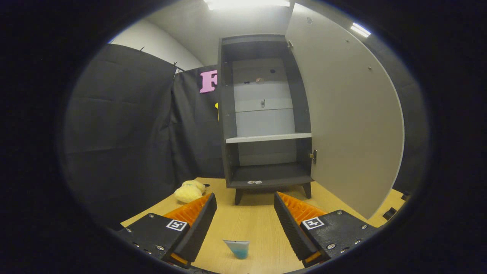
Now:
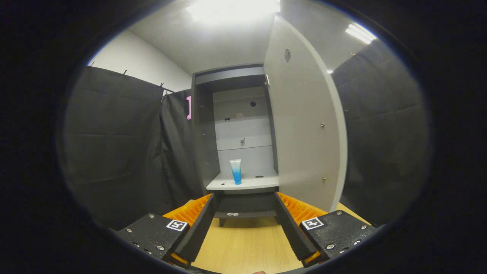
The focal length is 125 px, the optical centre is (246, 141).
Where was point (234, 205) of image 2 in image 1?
[255, 172]
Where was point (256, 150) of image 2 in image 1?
[276, 112]
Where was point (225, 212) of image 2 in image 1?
[245, 181]
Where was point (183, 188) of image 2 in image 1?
[188, 165]
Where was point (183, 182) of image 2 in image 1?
[190, 156]
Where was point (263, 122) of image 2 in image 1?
[283, 86]
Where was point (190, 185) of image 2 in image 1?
[198, 161]
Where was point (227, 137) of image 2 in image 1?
[246, 99]
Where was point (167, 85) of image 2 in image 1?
[180, 65]
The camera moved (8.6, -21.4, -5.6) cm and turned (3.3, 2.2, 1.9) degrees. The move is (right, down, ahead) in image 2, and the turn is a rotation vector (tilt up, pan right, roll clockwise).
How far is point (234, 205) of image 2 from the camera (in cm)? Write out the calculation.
In image 1: (255, 172)
Lens distortion: too large to triangulate
Depth by eye ≈ 60.0 cm
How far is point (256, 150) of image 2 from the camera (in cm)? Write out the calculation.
In image 1: (276, 112)
Lens distortion: too large to triangulate
Depth by eye ≈ 76.4 cm
